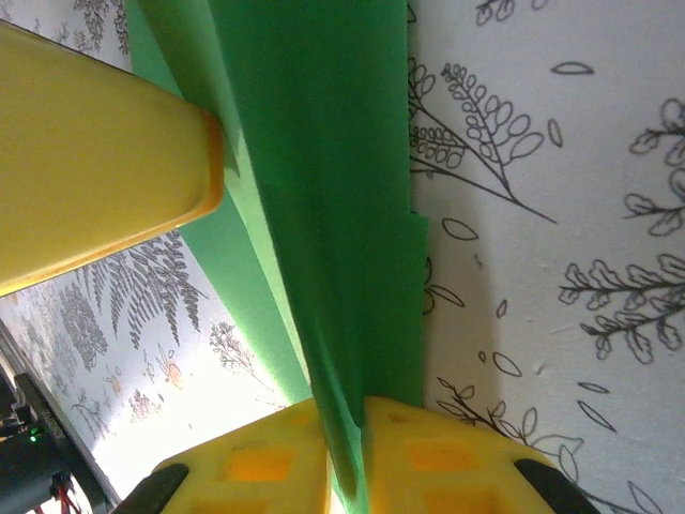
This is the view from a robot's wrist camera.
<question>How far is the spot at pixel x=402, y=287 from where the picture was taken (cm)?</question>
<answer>Somewhere near 7.5 centimeters.</answer>
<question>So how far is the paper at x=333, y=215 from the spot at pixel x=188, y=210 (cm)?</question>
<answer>It comes to 2.4 centimeters.</answer>
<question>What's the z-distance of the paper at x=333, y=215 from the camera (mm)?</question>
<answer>About 74 millimeters.</answer>
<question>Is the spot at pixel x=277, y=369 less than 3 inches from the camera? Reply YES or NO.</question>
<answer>NO</answer>
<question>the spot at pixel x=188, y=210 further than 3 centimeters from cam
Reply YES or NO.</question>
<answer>YES</answer>
